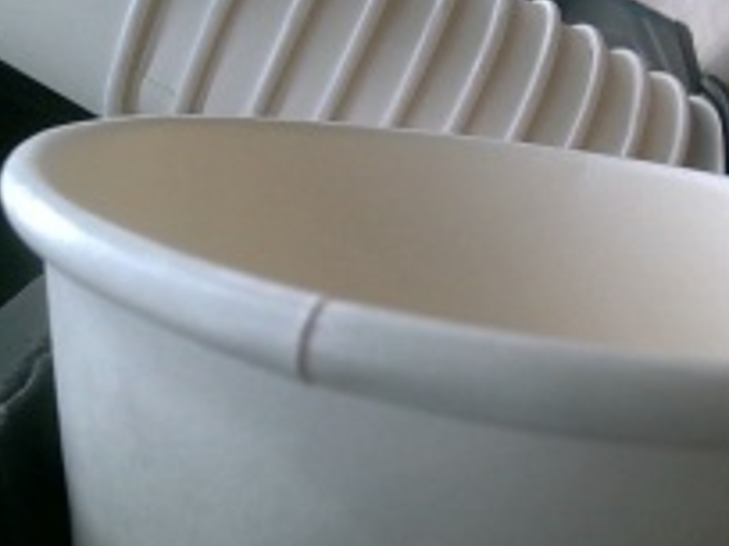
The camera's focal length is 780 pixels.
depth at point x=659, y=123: 19.4 centimeters
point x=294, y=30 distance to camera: 17.6 centimeters
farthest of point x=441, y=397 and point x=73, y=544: point x=73, y=544
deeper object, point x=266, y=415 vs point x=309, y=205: point x=309, y=205
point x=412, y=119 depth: 18.3 centimeters
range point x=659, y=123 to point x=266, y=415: 17.4 centimeters
